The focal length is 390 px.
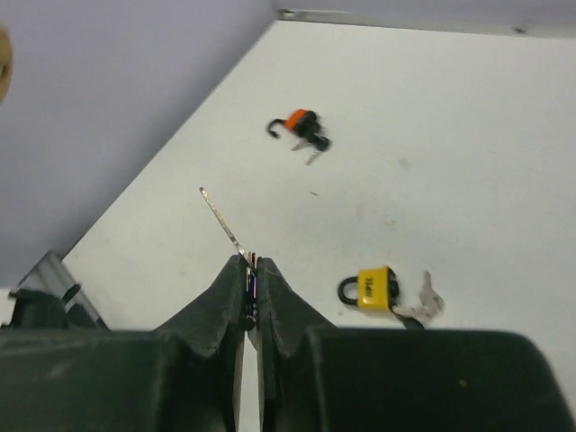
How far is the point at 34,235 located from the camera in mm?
721

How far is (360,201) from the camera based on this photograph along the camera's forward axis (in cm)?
53.8

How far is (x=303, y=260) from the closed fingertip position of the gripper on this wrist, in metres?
0.377

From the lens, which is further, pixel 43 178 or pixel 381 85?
pixel 43 178

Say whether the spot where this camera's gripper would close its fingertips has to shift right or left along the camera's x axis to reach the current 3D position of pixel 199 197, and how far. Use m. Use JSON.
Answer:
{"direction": "left", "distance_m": 0.141}

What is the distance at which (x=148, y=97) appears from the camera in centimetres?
78.8

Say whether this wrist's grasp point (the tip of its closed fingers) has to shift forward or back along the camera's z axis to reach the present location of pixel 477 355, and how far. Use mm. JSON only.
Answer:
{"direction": "back", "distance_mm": 114}

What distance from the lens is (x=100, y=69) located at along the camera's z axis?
700 mm

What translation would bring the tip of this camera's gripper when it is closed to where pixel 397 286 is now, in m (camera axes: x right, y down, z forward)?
(0.133, 0.059, 0.289)

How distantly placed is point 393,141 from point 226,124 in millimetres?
338

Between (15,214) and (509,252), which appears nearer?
(509,252)

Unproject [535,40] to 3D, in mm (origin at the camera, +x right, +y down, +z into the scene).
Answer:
(346, -248, 572)

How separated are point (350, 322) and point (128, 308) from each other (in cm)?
35.6

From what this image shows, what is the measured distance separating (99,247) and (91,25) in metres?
0.401

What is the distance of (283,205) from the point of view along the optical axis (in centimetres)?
58.9

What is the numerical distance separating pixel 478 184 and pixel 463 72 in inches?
8.05

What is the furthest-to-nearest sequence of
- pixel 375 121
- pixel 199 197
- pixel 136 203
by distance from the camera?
pixel 136 203 > pixel 199 197 > pixel 375 121

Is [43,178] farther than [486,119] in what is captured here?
Yes

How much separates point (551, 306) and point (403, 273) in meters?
0.139

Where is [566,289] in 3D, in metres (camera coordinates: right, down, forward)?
(0.265, 0.070, 0.391)

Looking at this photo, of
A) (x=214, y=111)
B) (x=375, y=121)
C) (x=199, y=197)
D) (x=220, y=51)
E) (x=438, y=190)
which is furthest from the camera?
(x=220, y=51)

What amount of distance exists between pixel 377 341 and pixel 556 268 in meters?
0.451

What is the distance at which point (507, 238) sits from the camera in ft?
1.433

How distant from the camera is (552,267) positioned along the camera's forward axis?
15.93 inches

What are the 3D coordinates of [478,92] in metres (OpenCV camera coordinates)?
(0.263, -0.172, 0.560)

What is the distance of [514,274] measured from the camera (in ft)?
1.361

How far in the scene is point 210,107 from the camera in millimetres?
817
